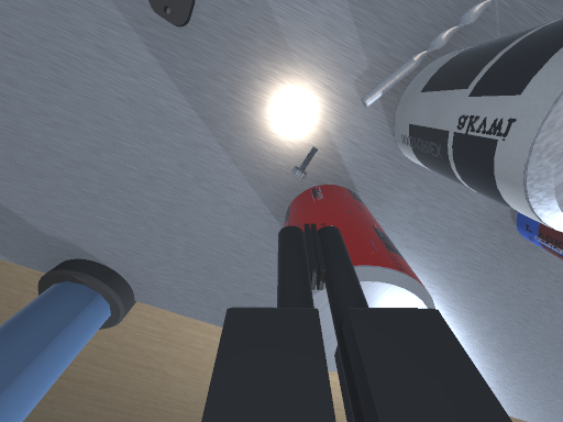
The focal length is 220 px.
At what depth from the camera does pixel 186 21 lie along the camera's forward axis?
138 millimetres

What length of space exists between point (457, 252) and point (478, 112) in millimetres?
174

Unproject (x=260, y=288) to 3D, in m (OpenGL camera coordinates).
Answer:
(-0.024, -0.086, -0.242)

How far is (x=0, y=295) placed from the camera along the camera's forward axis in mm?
1561

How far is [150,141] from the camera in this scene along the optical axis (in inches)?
6.90

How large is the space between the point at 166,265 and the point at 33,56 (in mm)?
191

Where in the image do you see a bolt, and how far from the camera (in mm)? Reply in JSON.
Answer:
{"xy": [304, 164], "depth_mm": 171}

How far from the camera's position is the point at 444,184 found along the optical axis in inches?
7.16

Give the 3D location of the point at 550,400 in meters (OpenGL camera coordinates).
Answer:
(0.393, -0.278, -0.320)

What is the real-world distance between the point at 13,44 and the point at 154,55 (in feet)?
0.318

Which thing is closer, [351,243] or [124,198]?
[351,243]

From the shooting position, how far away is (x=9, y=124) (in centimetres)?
17.4

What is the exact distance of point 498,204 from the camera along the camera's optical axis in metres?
0.188

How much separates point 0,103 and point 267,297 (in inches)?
11.04

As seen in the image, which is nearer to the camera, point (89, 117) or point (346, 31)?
point (346, 31)

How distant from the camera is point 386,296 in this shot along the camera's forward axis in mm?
92

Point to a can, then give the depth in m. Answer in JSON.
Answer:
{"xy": [494, 120], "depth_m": 0.080}

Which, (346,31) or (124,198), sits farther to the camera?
(124,198)

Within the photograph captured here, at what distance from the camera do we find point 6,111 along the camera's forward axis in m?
0.169
